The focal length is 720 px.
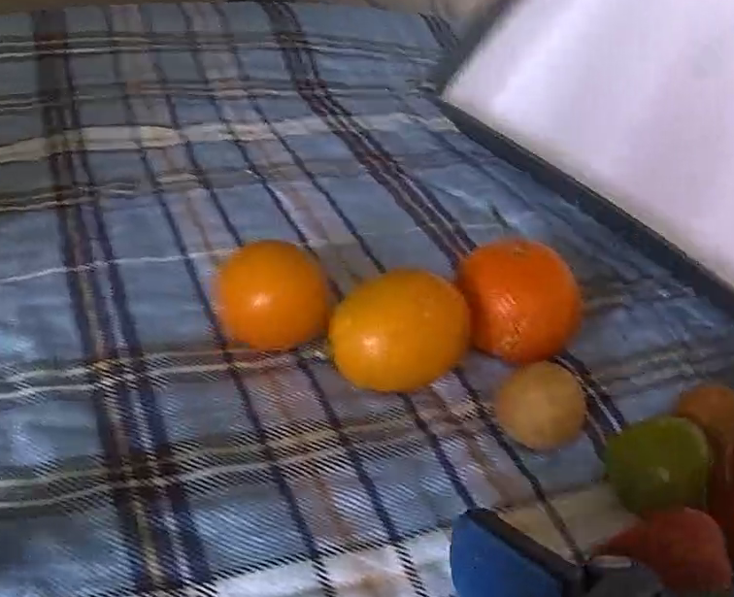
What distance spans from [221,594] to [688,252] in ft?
0.658

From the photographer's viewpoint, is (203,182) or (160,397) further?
(203,182)

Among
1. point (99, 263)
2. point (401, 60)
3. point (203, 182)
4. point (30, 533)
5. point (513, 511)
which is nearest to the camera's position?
point (30, 533)

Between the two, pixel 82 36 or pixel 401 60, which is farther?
pixel 401 60

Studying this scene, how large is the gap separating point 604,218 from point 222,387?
0.572ft

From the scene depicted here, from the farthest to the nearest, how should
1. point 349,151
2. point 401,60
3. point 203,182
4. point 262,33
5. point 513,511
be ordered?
point 401,60 > point 262,33 > point 349,151 > point 203,182 > point 513,511

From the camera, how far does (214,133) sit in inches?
12.15

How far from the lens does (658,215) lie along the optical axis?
0.861 feet

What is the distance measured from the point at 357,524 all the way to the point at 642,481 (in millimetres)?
72

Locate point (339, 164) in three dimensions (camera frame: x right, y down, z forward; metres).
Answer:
(-0.011, -0.056, 0.300)

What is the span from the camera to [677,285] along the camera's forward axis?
0.855ft

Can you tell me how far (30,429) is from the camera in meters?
0.166

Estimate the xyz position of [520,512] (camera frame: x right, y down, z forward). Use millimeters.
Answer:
(39, 51, 170)

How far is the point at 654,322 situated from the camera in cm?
24.2

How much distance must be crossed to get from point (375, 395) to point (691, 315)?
0.131 m

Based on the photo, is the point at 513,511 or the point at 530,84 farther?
the point at 530,84

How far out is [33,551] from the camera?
13.9 cm

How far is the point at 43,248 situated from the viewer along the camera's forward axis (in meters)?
0.226

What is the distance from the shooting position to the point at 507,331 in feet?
0.671

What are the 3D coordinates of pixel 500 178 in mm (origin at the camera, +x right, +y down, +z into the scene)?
(59, -52, 310)

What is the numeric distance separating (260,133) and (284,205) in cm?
6.2

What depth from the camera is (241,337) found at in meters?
0.193

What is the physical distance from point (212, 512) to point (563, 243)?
17.6cm
